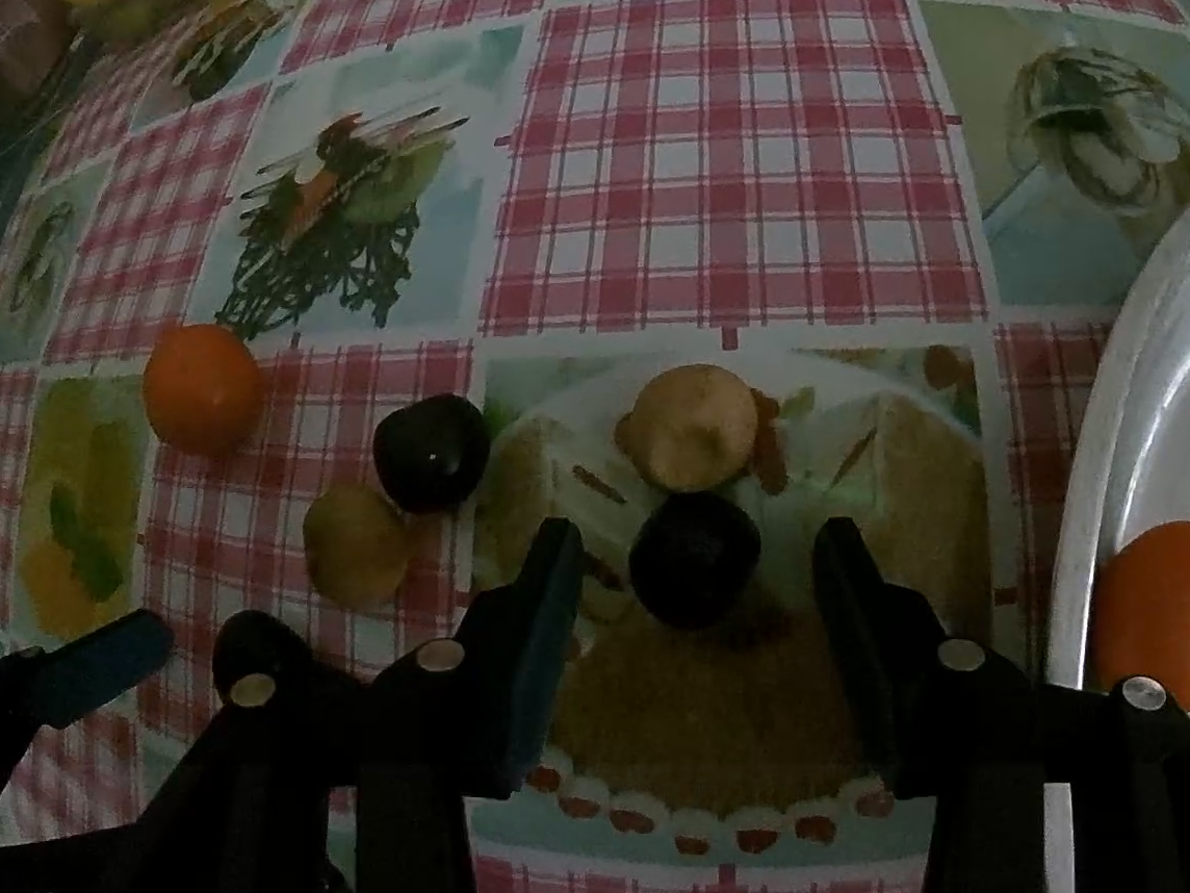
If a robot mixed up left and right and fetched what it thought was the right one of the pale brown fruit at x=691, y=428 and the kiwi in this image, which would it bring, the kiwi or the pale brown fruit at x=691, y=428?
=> the kiwi
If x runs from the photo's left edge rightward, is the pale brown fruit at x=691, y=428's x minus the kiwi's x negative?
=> no
